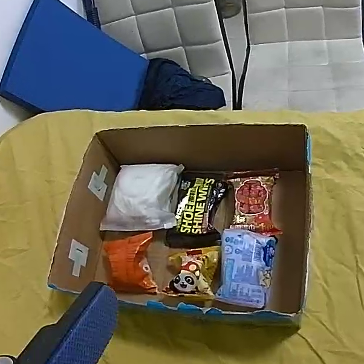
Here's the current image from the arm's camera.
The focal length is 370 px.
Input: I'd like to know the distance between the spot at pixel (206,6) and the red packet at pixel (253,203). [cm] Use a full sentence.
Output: The distance of the spot at pixel (206,6) from the red packet at pixel (253,203) is about 73.5 cm.
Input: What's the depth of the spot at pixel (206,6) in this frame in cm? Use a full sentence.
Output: Looking through the camera, the spot at pixel (206,6) is about 100.0 cm away.
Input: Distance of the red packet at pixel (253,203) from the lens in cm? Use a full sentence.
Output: The distance between the camera and the red packet at pixel (253,203) comes out to 50.3 cm.
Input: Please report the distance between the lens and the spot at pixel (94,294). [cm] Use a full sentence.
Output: The image puts the spot at pixel (94,294) at a depth of 11.0 cm.
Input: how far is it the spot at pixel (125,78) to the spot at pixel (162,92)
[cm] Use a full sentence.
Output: distance from the spot at pixel (125,78) to the spot at pixel (162,92) is roughly 11.6 cm
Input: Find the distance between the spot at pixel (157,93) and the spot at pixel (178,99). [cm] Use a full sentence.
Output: distance from the spot at pixel (157,93) to the spot at pixel (178,99) is roughly 6.6 cm
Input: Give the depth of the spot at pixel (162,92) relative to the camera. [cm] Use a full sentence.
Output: The estimated depth of the spot at pixel (162,92) from the camera is 104.8 cm.
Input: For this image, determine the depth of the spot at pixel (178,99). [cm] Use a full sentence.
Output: The spot at pixel (178,99) is at a depth of 103.9 cm.
